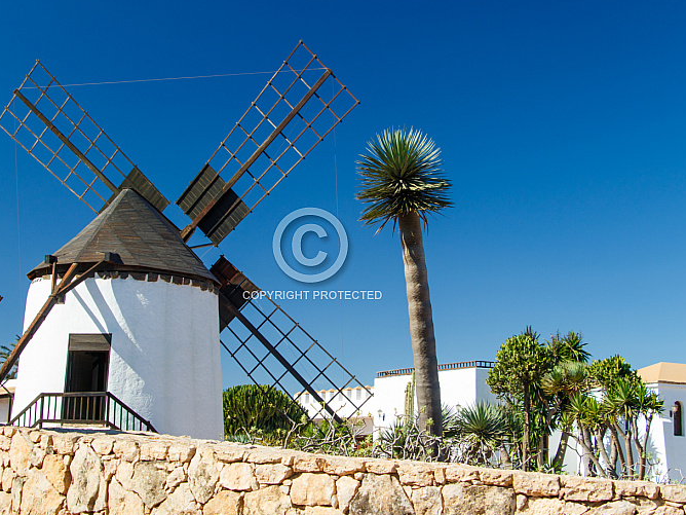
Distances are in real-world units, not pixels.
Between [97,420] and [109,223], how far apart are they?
4685 mm

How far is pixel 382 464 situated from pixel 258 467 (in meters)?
0.90

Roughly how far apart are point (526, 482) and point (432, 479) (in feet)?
1.72

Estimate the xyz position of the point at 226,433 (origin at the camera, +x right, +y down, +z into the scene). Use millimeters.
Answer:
(-3118, 4687, 16899)

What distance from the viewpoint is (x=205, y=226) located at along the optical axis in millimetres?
15688

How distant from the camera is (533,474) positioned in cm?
355

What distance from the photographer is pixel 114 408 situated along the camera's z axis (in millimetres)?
10941

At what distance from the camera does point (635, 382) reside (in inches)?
631

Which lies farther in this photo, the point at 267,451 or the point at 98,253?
the point at 98,253

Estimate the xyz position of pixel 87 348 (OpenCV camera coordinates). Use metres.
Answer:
(-4.69, 1.68, 11.50)

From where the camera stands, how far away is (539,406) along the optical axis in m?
19.2

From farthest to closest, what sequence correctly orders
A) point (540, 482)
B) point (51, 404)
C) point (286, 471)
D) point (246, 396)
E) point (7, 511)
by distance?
point (246, 396) > point (51, 404) > point (7, 511) > point (286, 471) > point (540, 482)

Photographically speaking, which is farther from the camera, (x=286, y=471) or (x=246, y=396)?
(x=246, y=396)

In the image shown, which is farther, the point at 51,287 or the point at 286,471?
the point at 51,287

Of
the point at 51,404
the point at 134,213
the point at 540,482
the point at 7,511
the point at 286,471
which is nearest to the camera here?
the point at 540,482

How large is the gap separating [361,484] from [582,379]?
15.3 m

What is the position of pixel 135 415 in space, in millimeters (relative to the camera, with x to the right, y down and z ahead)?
(-3266, 2481, 9864)

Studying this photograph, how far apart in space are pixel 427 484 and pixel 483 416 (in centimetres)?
1049

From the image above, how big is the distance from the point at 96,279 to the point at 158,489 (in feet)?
25.7

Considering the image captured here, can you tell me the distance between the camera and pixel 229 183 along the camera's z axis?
15748 mm

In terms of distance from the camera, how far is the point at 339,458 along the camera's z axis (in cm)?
405

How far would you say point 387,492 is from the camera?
3838 millimetres

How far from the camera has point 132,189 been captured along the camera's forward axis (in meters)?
15.6
